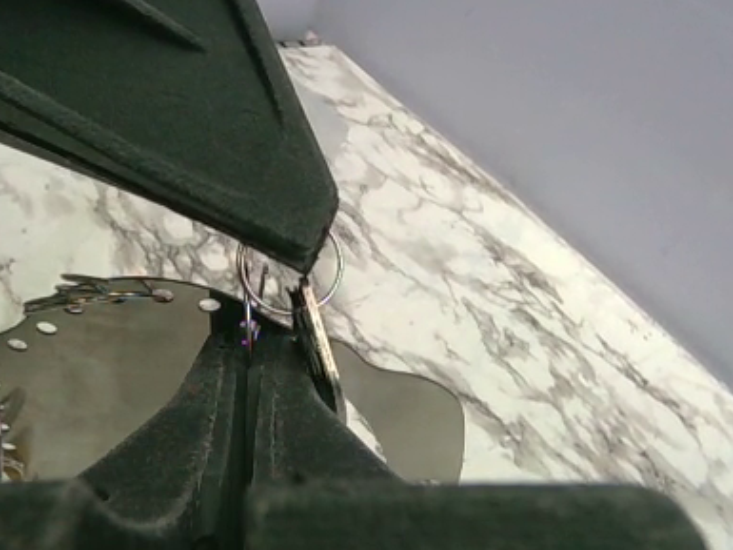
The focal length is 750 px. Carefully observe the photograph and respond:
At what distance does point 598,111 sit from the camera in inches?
27.64

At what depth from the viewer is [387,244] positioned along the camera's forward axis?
2.124 feet

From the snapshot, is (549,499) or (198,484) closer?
(549,499)

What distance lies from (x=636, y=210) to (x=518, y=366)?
21.2 centimetres

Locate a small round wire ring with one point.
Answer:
[332,273]

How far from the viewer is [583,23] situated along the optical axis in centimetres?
69.1

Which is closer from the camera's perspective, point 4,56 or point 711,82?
point 4,56

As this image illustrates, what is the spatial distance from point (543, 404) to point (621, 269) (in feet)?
0.709

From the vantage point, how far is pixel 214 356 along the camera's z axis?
0.126 metres

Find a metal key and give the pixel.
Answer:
(320, 339)

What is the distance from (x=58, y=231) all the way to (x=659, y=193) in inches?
19.94

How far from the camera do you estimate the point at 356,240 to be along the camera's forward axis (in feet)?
2.093

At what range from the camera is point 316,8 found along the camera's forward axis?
93.8 centimetres

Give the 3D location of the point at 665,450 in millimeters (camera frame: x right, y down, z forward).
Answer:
(219, 129, 578)

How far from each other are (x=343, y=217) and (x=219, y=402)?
1.826 feet

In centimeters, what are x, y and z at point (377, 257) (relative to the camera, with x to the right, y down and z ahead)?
(0.8, -1.5, 62.9)

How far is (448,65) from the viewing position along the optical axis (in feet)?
2.670

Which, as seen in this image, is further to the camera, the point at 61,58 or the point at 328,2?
the point at 328,2

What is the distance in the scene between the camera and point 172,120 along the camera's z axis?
11.4 centimetres
